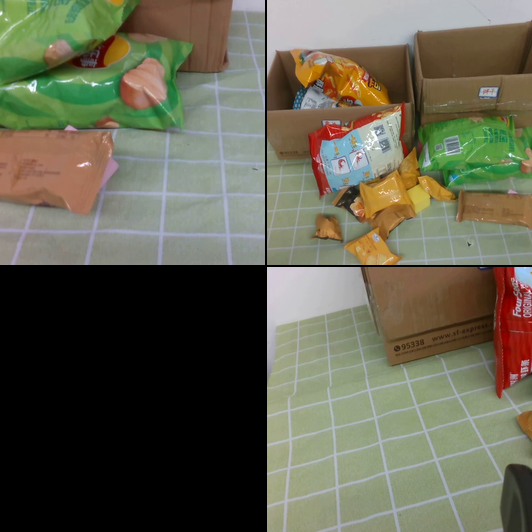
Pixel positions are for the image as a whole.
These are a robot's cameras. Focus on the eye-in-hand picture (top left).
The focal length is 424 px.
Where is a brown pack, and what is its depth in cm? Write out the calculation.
Location: (34, 168)
Edge pixels: (39, 203), (40, 130)
Size in the image = sqrt((40 - 39)^2 + (203 - 130)^2) = 73 px
Real size ≈ 5.4 cm
Depth = focal length * real size / size in the image = 424 * 5.4 / 73 = 31.4 cm
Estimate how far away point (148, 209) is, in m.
0.322
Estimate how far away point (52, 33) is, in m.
0.315
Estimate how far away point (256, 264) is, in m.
0.289
